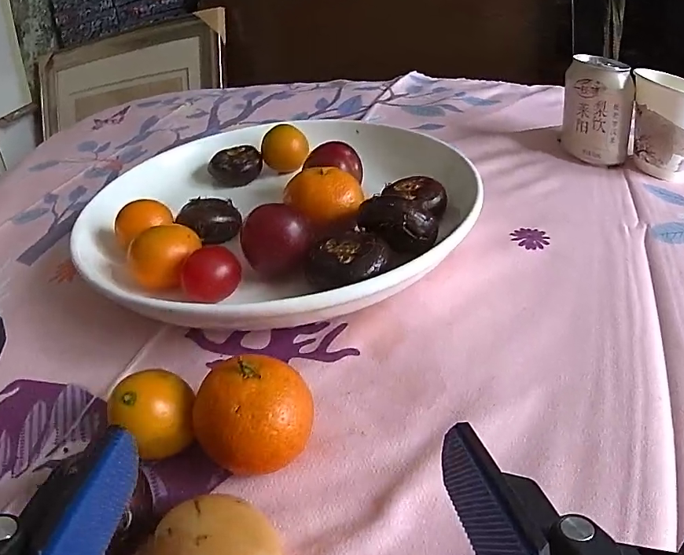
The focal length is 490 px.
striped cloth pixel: Not visible
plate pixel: [461, 178]
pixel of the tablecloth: [602, 398]
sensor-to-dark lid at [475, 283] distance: Dark lid not visible
